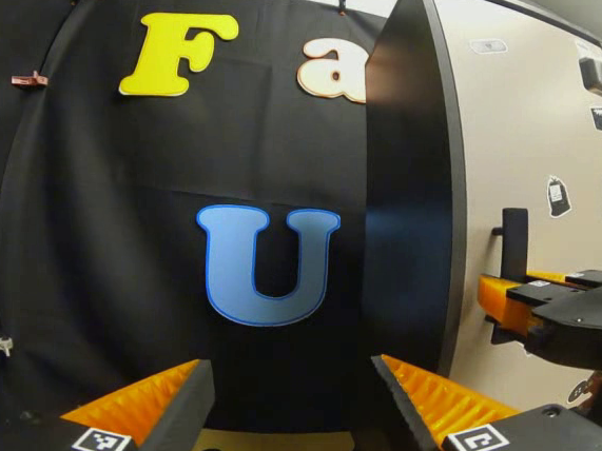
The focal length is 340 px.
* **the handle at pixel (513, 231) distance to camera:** 27 cm
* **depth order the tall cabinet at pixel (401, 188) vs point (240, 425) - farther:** point (240, 425)
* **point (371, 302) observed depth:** 56 cm
